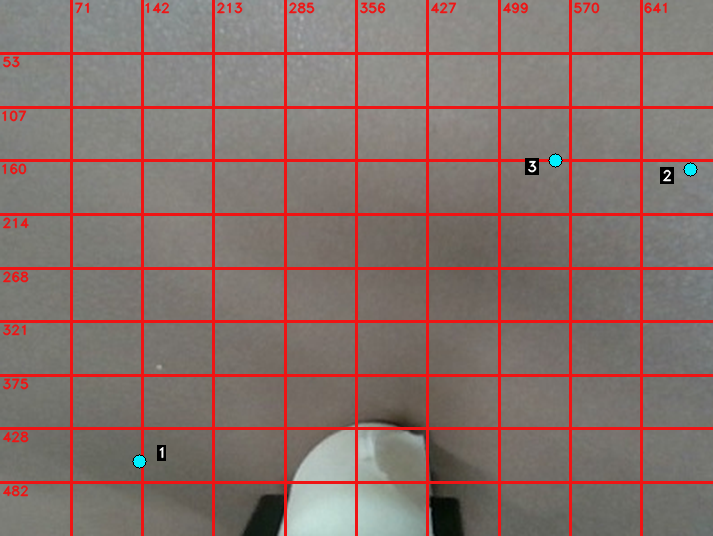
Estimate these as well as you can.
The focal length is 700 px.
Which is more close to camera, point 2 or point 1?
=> Point 2.
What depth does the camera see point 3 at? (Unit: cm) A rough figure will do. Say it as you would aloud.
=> Fourteen centimetres.
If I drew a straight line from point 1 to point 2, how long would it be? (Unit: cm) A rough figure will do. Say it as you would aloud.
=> Fourteen centimetres.
